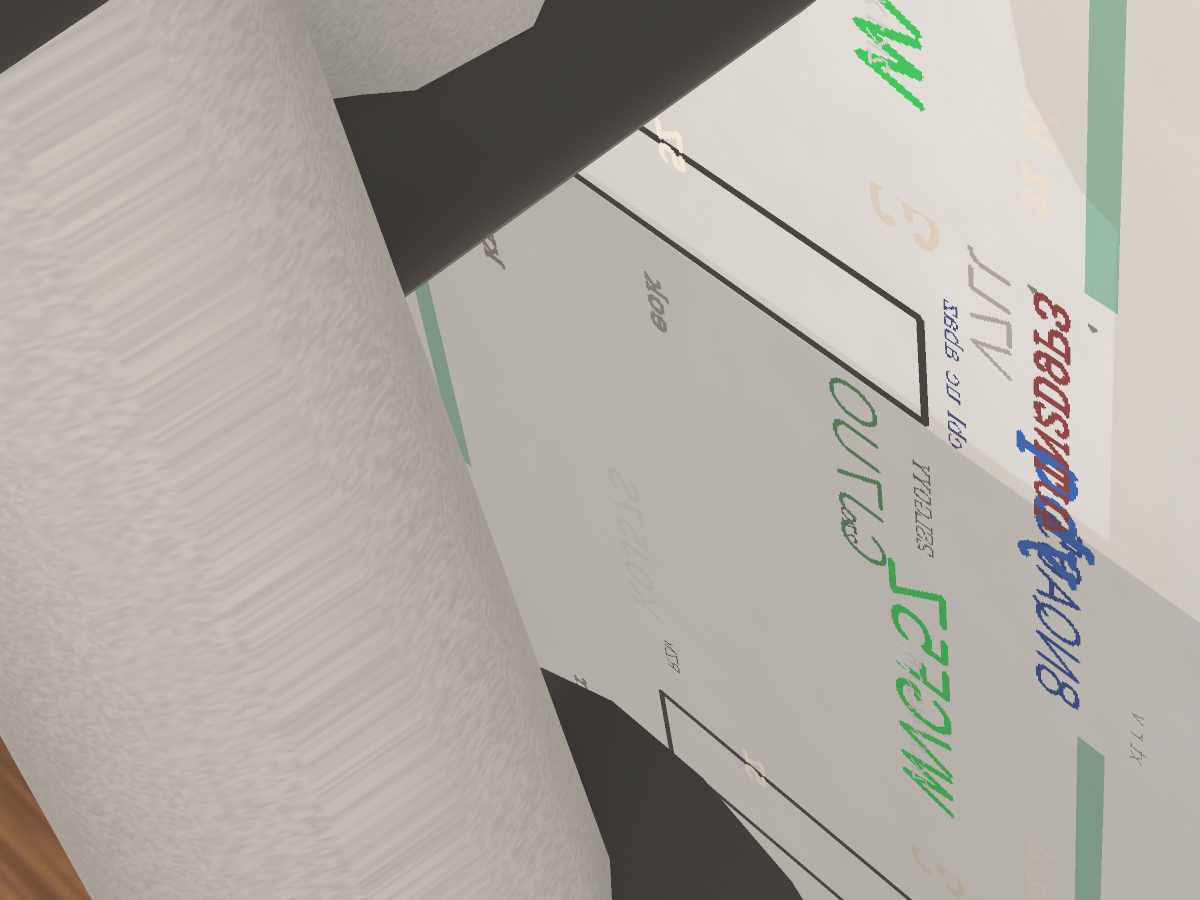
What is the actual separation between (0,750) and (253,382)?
0.439 metres

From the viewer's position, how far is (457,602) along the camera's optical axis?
1.128 feet

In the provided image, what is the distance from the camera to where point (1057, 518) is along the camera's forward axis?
2.732 feet

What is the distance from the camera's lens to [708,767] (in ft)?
3.877

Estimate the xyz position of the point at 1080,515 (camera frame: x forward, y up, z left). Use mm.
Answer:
(821, -19, -137)

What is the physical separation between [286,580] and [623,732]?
0.106 m

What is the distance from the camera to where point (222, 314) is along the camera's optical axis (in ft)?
0.977

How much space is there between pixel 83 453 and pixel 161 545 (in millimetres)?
15

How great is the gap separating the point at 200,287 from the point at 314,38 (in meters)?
0.057

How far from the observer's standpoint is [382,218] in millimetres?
382

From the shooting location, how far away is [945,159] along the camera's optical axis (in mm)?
765

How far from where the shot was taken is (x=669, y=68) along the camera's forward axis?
0.411 m

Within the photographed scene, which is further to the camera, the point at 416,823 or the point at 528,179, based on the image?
the point at 528,179

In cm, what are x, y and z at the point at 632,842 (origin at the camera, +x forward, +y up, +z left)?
(40.3, -5.5, -0.5)

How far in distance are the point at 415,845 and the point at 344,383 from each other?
66 mm

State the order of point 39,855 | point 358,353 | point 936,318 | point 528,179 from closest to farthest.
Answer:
point 358,353
point 528,179
point 39,855
point 936,318

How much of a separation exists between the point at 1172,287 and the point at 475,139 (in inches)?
14.47

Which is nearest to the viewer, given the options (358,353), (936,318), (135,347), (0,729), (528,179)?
(135,347)

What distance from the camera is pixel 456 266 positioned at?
107.3cm

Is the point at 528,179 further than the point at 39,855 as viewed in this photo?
No

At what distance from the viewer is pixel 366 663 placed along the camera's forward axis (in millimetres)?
332

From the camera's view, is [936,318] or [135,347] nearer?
[135,347]

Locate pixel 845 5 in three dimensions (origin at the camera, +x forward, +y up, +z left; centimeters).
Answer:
(75.8, 11.7, -6.5)
